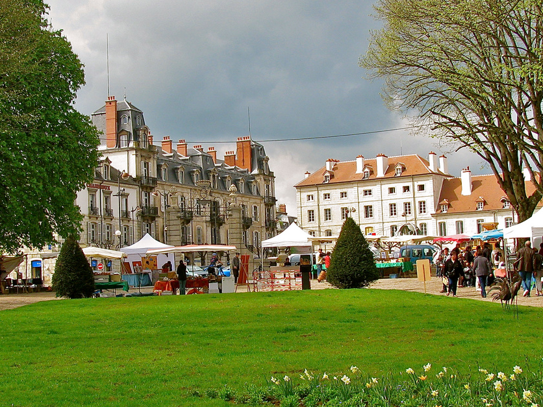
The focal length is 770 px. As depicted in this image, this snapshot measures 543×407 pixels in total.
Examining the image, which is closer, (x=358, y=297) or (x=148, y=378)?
(x=148, y=378)

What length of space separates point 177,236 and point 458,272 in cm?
4711

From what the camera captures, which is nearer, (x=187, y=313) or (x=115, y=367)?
(x=115, y=367)

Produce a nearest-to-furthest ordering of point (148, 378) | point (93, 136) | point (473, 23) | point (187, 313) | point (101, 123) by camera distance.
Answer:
1. point (148, 378)
2. point (187, 313)
3. point (473, 23)
4. point (93, 136)
5. point (101, 123)

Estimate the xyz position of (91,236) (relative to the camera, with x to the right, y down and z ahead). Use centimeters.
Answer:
(-1434, 264, 6048)

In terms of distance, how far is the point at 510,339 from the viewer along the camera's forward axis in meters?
12.6

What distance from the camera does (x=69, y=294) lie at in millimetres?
29532

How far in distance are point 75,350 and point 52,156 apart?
21142mm

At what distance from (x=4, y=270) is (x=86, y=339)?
80.3 ft

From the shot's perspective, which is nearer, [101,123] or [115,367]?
[115,367]

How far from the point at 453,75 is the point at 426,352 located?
15.9 metres

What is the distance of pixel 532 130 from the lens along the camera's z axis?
1037 inches

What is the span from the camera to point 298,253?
72.2 metres

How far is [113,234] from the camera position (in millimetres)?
63365

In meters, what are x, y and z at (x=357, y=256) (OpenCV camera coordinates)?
(3.24, 2.01, 29.47)

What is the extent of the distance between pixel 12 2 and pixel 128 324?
44.8ft

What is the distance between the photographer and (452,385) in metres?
8.16

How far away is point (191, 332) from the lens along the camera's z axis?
598 inches

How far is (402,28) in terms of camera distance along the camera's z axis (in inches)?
1049

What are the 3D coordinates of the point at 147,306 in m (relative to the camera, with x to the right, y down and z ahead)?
(-3.67, 3.04, 22.50)

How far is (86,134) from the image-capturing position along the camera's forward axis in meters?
35.6

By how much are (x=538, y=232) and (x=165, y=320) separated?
45.6 feet

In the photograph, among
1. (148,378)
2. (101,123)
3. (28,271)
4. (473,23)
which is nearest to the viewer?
(148,378)
